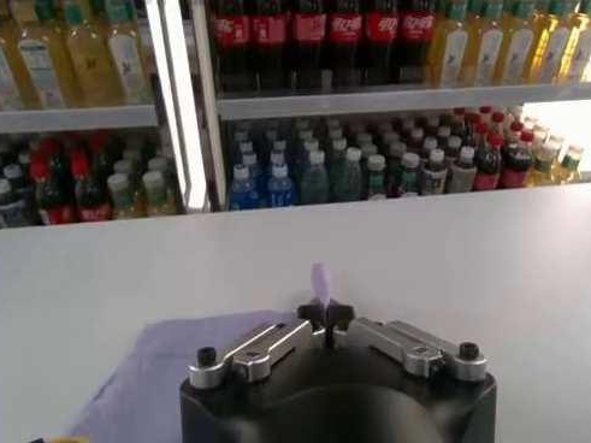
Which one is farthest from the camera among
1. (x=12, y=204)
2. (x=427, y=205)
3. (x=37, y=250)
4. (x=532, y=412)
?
(x=12, y=204)

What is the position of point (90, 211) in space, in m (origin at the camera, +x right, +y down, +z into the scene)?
(-0.424, -0.021, 0.836)

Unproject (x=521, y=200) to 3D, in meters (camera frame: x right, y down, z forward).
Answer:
(0.184, -0.017, 0.311)

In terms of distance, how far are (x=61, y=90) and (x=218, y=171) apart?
12.23 inches

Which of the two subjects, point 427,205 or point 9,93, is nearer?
point 427,205

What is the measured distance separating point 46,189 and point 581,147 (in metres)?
1.200

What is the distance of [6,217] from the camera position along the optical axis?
81.6 centimetres

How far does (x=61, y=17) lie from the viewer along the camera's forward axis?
709mm

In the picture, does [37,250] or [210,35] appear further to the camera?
[210,35]

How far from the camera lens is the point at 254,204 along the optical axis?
87.8 cm

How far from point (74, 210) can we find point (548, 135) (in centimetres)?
114.9

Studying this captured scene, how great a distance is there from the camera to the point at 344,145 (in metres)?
0.910

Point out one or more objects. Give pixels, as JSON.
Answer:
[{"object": "shirt", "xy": [319, 282]}]

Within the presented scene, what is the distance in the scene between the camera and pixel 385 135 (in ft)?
3.255

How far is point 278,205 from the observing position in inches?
34.27

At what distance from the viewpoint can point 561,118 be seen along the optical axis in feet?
3.947

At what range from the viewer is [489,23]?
75.4cm

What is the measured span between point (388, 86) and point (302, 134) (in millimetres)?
240
